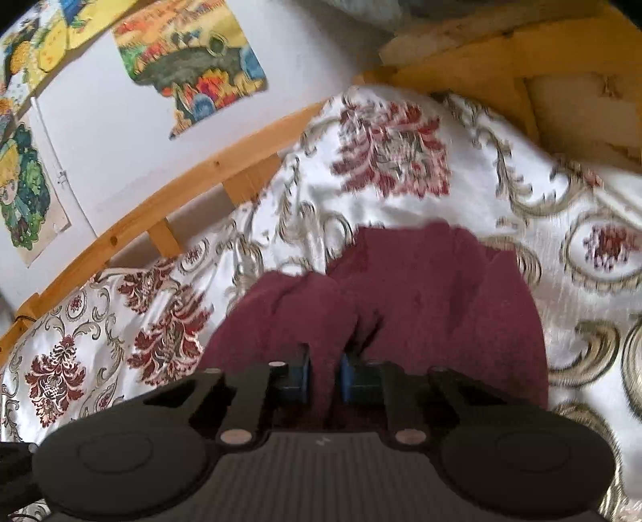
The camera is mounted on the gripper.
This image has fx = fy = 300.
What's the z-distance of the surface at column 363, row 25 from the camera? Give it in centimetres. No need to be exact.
47 cm

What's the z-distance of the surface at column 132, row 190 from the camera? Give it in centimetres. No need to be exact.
54 cm

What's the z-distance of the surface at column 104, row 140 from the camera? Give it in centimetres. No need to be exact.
47 cm

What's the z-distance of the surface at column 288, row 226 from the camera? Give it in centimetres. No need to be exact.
36 cm

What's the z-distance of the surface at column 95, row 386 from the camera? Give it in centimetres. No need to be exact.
35 cm

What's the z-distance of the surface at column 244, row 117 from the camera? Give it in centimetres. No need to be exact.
53 cm

